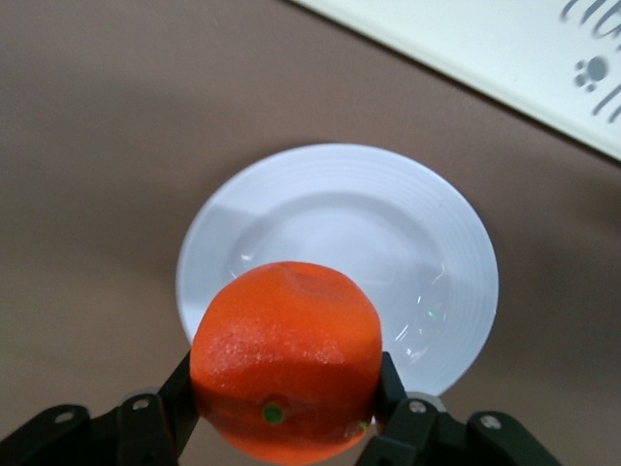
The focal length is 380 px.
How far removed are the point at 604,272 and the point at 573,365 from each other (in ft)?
0.265

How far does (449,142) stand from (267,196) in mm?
123

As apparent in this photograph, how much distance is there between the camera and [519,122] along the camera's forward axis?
0.236 meters

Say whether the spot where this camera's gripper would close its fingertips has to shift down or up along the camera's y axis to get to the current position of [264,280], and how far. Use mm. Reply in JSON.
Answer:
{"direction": "up", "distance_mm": 47}

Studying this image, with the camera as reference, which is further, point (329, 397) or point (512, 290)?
point (512, 290)

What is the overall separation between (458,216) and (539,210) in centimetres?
6.7

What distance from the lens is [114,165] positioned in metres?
0.260

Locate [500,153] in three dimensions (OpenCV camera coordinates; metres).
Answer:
(0.122, -0.054, 0.244)

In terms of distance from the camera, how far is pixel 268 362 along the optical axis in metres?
0.118

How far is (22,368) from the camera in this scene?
32.4 centimetres

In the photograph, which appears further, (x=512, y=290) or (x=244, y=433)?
(x=512, y=290)

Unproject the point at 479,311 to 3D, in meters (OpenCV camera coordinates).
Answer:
(0.113, 0.050, 0.254)

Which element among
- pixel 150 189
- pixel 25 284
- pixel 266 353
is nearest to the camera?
pixel 266 353

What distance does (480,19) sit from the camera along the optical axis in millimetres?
216

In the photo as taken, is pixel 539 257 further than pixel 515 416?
No

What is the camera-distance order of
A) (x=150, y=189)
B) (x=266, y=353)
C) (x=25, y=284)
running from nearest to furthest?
(x=266, y=353)
(x=150, y=189)
(x=25, y=284)

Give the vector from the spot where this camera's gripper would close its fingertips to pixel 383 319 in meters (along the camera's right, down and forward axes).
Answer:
(0.062, -0.001, 0.114)

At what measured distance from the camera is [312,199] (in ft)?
0.796

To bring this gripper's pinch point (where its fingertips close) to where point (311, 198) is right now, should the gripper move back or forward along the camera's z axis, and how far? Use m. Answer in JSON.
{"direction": "forward", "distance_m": 0.078}

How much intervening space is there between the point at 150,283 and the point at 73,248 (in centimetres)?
6.3

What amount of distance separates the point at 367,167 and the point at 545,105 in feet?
0.389

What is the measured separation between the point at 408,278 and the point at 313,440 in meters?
0.161

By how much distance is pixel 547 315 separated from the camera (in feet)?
0.920

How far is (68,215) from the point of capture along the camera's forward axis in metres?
0.274

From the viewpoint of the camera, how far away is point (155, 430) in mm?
95

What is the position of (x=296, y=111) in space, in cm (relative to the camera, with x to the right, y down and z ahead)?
(-1.1, -8.1, 24.3)

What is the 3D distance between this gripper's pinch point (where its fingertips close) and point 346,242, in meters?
0.118
